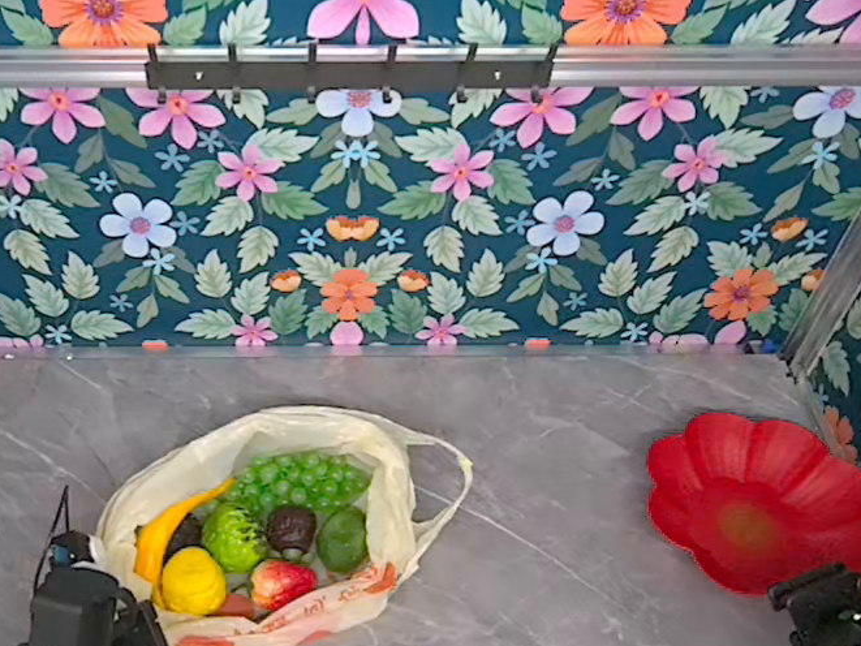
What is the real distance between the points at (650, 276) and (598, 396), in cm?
16.1
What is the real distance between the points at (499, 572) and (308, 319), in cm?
41.7
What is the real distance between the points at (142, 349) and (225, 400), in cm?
16.5
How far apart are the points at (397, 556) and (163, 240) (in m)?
0.47
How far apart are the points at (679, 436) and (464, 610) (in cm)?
32.9
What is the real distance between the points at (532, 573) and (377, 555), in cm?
18.1
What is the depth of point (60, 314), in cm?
122.2
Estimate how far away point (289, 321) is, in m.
1.23
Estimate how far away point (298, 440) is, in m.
1.00
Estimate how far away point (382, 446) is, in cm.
97.8
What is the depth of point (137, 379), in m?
1.21
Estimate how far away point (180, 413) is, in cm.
116.9
